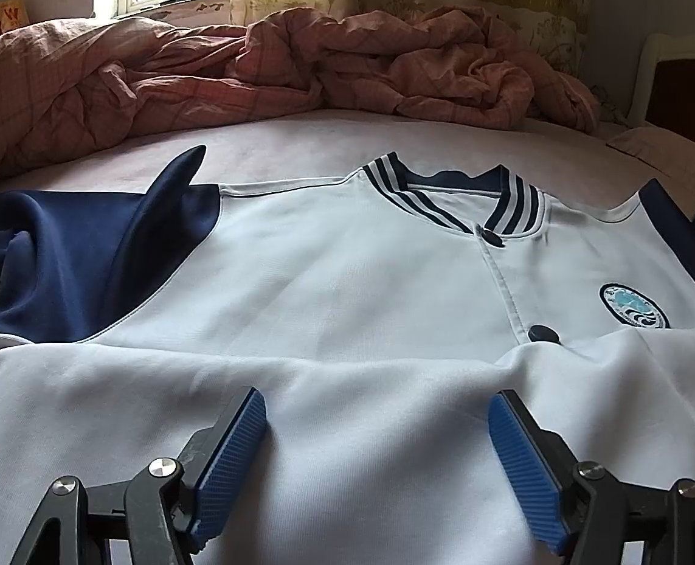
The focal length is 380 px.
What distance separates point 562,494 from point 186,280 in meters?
0.212

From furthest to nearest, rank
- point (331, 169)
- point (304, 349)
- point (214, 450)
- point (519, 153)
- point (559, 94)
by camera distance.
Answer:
point (559, 94) → point (519, 153) → point (331, 169) → point (304, 349) → point (214, 450)

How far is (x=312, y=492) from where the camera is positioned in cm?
9.6

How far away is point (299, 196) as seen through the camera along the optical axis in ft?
1.046

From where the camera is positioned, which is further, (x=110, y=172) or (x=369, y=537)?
(x=110, y=172)

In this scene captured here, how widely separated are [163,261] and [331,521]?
7.52 inches

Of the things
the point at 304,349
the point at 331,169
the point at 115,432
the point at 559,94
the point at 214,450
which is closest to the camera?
the point at 214,450

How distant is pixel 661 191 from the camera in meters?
0.256

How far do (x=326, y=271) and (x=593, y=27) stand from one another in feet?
4.749

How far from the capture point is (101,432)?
0.109m

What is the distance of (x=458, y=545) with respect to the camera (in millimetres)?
83

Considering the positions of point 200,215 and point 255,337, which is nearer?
point 255,337

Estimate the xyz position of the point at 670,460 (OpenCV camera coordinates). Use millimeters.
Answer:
(122, 68, 90)

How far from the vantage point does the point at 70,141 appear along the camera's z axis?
1.500ft

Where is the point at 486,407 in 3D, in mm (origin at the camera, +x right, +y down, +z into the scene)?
(49, 44, 120)

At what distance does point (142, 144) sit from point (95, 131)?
0.100 meters

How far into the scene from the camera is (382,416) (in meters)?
0.115

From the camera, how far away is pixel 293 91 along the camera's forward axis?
2.015ft

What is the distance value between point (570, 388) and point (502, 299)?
9.3cm

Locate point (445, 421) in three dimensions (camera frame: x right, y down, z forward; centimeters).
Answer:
(3.2, 4.6, 11.4)

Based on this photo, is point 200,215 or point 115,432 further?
point 200,215

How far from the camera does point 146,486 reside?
0.209ft

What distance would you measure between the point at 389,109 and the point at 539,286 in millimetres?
515
